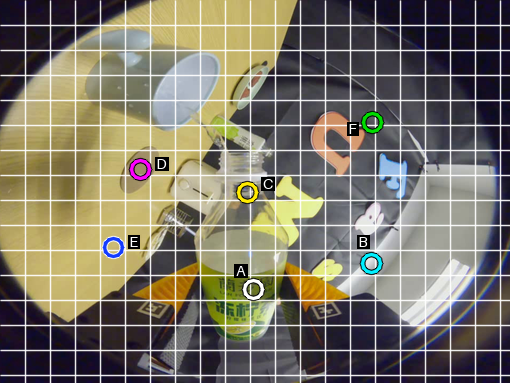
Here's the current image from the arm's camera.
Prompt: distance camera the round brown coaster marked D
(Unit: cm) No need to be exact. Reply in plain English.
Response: The round brown coaster marked D is at a depth of 29 centimeters.

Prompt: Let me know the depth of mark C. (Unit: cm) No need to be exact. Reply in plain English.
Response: The distance between the camera and mark C comes out to 10 centimeters.

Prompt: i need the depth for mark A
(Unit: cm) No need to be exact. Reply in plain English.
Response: Seen from the camera, mark A lies at a depth of 9 centimeters.

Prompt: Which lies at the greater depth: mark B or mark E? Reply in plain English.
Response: Depth comparison of mark B and mark E: the farther is mark B.

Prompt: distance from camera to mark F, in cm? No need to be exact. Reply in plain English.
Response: In camera coordinates, mark F has a depth of 73 centimeters.

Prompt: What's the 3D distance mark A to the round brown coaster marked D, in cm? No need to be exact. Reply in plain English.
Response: The direct distance between mark A and the round brown coaster marked D works out to 34 centimeters.

